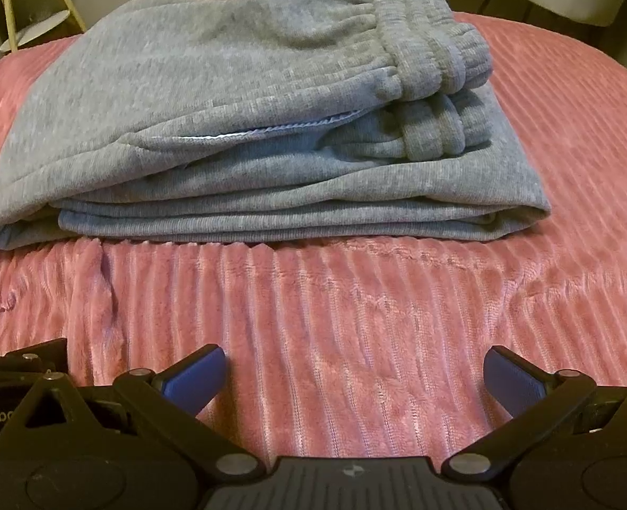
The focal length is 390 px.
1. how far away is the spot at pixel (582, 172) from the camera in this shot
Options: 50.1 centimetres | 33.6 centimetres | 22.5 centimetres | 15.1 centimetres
22.5 centimetres
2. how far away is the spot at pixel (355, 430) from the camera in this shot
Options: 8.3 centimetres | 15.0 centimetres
15.0 centimetres
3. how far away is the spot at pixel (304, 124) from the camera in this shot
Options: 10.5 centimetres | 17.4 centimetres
17.4 centimetres
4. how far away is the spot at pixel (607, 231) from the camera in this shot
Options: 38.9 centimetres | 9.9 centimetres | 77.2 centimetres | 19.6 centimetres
19.6 centimetres
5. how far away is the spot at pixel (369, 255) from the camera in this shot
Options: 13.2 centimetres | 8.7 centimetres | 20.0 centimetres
20.0 centimetres
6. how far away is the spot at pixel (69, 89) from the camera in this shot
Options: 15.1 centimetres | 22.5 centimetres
22.5 centimetres
